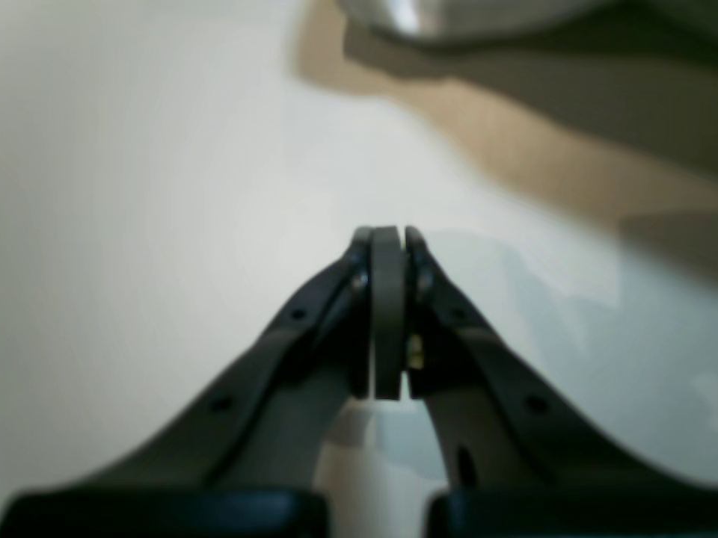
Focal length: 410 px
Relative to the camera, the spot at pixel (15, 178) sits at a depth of 16.5cm.
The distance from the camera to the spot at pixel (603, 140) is 12.1cm.
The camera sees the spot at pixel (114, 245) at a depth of 15.8cm.
